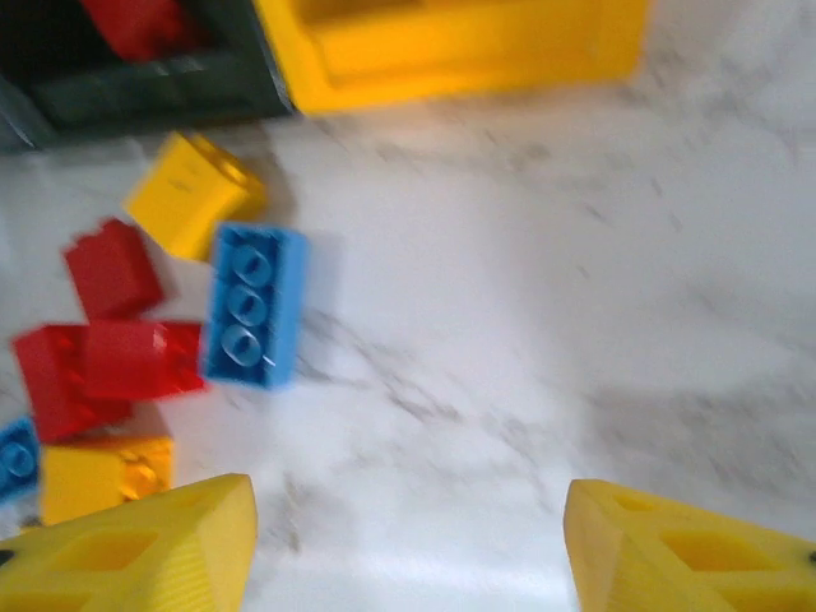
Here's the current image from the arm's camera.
If the gripper pulled the blue three-stud brick at (253, 321) sideways toward itself, which way would the blue three-stud brick at (253, 321) slide, left or right, from the camera's view?
=> Right
Taking leftward in the camera view as positive, is the sideways position of the tilted yellow block at (191, 191) minus that of the gripper positive or negative?
=> Positive
To drag the blue three-stud brick at (253, 321) toward the middle of the image, which side of it do you hold, left or right?
=> Right
